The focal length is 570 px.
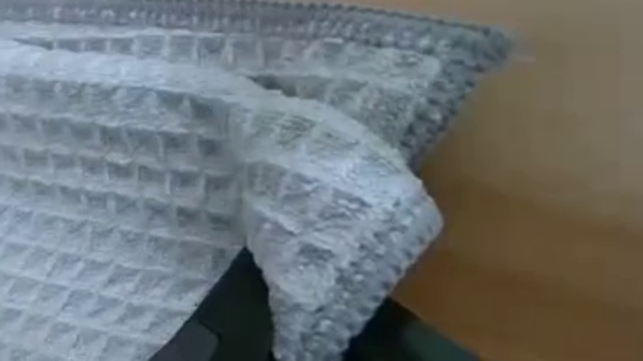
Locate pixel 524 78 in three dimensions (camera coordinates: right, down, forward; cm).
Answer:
(3.2, -1.7, 9.9)

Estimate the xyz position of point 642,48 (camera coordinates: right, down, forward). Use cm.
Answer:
(4.8, -2.0, 9.5)

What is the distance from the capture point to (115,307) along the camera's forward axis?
11.8 centimetres

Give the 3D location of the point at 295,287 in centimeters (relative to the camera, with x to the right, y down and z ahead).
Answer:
(-0.4, 1.5, 8.1)

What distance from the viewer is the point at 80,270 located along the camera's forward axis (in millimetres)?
120

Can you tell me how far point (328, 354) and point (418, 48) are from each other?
52 millimetres

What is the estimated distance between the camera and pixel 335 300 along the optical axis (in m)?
0.08

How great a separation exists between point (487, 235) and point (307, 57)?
0.04 metres

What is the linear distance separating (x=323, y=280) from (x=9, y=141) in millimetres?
83

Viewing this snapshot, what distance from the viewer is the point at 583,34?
9.7cm

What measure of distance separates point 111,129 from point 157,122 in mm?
11

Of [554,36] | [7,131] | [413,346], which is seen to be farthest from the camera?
[7,131]

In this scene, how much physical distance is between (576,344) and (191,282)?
6.9 cm

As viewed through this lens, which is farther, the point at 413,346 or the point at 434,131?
the point at 434,131

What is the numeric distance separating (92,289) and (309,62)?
0.07 meters

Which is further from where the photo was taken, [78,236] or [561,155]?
[78,236]

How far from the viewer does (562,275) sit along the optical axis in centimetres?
10.1

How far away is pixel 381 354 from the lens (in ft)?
0.22

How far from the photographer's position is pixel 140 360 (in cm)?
11.6

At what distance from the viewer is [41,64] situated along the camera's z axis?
0.369ft

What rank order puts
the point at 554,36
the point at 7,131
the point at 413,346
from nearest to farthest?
the point at 413,346 → the point at 554,36 → the point at 7,131

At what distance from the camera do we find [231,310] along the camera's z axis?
3.01 inches
